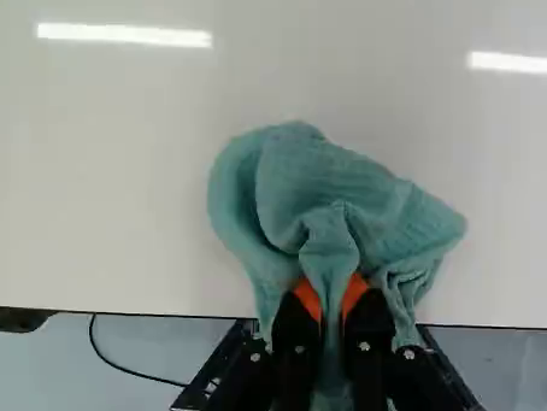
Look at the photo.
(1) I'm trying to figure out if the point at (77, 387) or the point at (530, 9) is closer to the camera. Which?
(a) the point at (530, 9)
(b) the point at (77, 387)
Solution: (a) the point at (530, 9)
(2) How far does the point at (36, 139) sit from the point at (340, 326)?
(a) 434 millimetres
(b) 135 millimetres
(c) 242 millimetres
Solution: (c) 242 millimetres
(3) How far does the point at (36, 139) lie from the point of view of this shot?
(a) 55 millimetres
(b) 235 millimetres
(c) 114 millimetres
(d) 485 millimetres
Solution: (b) 235 millimetres
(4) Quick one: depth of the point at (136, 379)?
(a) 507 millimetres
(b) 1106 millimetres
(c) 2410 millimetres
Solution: (b) 1106 millimetres
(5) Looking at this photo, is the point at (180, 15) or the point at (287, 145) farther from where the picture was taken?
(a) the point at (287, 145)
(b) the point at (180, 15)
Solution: (b) the point at (180, 15)
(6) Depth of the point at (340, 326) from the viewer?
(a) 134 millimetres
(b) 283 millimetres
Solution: (a) 134 millimetres
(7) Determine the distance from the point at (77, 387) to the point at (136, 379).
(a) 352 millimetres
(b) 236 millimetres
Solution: (b) 236 millimetres
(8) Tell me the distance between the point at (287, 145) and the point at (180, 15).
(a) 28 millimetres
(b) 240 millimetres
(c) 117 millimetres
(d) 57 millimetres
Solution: (c) 117 millimetres
